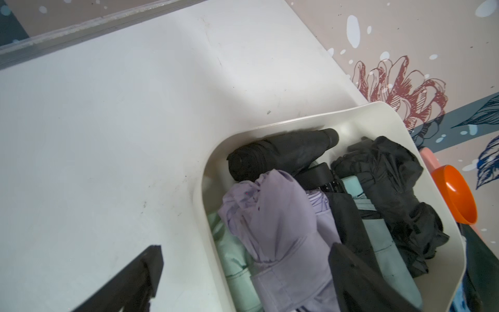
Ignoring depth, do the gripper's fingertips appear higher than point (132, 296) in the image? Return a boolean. True
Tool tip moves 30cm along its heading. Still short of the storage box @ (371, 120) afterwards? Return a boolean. False
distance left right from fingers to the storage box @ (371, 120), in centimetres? Right: 23cm
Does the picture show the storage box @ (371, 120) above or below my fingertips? Above
